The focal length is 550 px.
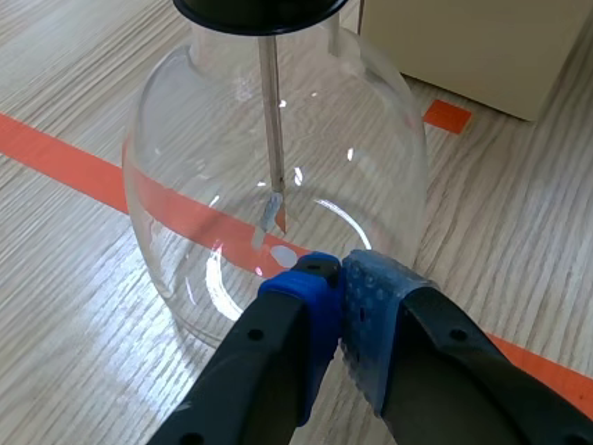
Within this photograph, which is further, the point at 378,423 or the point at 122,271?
the point at 122,271

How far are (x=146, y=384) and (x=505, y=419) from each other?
0.141 m

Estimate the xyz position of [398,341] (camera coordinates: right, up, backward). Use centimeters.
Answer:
(2.0, -2.3, -10.4)

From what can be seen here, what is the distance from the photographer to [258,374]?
79mm

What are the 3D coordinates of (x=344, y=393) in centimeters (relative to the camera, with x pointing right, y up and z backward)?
(1.6, -5.8, -18.1)

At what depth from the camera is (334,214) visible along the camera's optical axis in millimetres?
149

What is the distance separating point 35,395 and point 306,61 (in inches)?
5.66

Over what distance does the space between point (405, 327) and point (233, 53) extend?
0.224 feet

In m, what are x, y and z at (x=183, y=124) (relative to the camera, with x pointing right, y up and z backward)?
(-0.028, 0.024, -0.135)

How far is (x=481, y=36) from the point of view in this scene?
24.9 centimetres

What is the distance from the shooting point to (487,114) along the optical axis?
10.66 inches

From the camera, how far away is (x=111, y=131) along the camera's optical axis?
10.40 inches

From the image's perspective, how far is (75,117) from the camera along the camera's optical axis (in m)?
0.270

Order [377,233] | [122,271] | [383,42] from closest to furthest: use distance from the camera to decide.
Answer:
[377,233] → [122,271] → [383,42]

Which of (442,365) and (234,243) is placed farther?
(234,243)

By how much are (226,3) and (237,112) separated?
0.026 meters

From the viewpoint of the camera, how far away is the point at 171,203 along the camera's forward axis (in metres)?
0.141

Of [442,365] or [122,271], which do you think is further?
[122,271]

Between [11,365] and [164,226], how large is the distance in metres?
0.092

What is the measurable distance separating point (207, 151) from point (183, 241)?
28 millimetres

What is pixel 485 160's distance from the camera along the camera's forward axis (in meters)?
0.251

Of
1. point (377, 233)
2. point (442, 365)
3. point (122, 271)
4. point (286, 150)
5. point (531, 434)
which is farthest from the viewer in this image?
point (122, 271)

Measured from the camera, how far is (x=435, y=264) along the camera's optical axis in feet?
0.705
